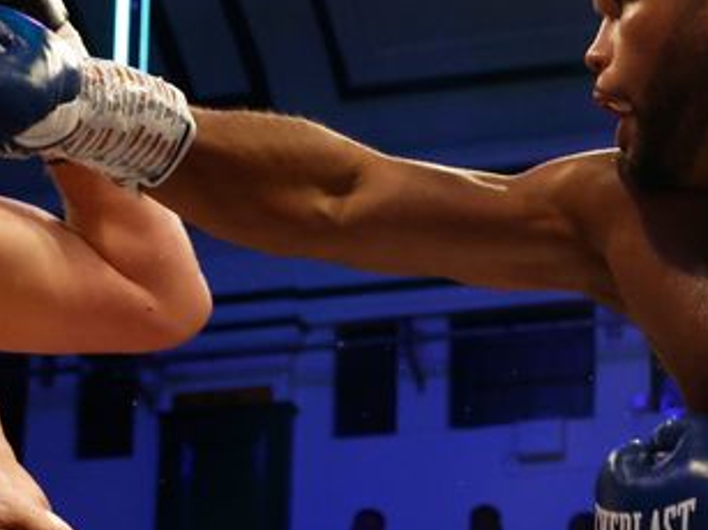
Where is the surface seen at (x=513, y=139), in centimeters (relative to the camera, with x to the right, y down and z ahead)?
(60, -48, 798)

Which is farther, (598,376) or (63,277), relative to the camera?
(598,376)

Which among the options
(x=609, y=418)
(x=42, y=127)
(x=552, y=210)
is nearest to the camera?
(x=42, y=127)

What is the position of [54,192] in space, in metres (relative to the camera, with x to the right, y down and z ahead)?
(-1.16, -0.28, 8.20)

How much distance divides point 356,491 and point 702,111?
5.86 meters

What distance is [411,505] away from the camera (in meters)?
7.81

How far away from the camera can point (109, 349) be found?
2547 millimetres

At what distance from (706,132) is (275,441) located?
6.02m

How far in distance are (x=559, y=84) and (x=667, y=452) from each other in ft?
19.7

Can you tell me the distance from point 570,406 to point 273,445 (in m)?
1.17

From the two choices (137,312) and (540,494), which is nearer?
(137,312)

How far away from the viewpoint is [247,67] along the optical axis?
26.6ft

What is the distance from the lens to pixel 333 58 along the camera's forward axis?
8.11 metres

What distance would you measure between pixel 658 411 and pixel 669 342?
5.29m

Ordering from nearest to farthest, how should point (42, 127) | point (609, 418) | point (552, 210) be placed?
point (42, 127)
point (552, 210)
point (609, 418)

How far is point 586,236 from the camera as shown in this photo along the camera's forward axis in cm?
222

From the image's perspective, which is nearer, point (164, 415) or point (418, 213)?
point (418, 213)

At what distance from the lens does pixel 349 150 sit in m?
2.19

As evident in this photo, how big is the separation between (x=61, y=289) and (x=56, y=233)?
3.1 inches

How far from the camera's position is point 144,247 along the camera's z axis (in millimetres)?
2462

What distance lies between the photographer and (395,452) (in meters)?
7.90

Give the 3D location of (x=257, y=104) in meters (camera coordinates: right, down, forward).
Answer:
(-0.37, -0.61, 8.00)

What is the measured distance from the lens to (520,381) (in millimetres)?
7812
